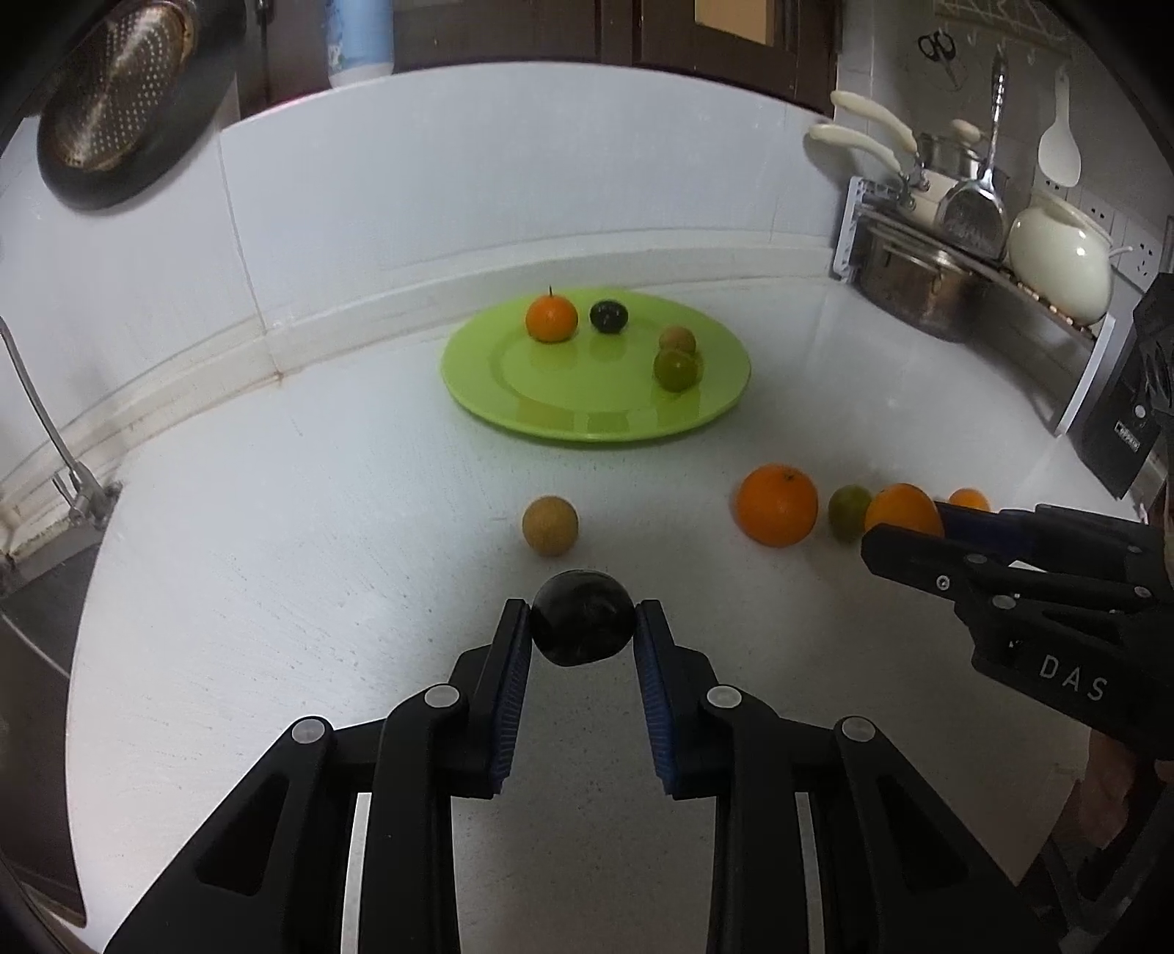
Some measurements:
Would the dark round fruit at (582, 618) take up less of the picture if it were relocated to the green fruit at (677, 369)'s position? yes
Is it false that the tan fruit at (549, 525) is closer to the camera than the dark round fruit at (582, 618)? yes
